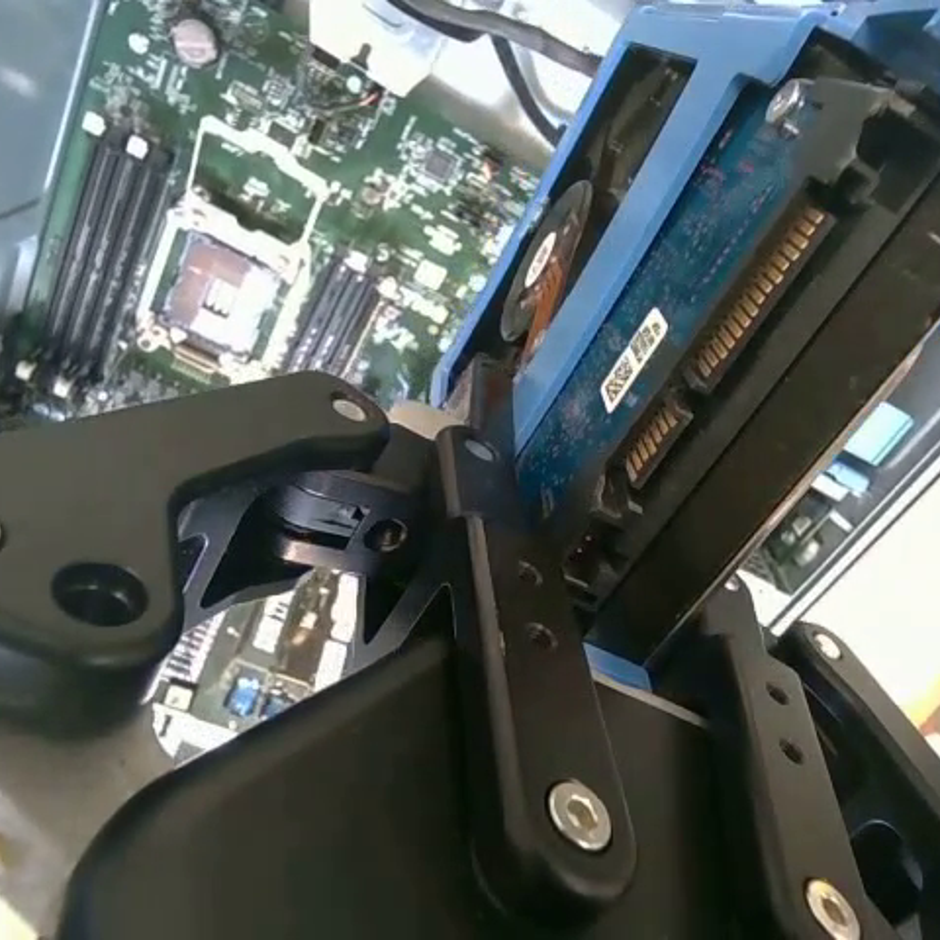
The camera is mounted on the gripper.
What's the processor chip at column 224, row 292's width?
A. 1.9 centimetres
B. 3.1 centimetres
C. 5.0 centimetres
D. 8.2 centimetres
C.
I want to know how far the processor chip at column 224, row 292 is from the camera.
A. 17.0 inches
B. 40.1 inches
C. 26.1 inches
A.
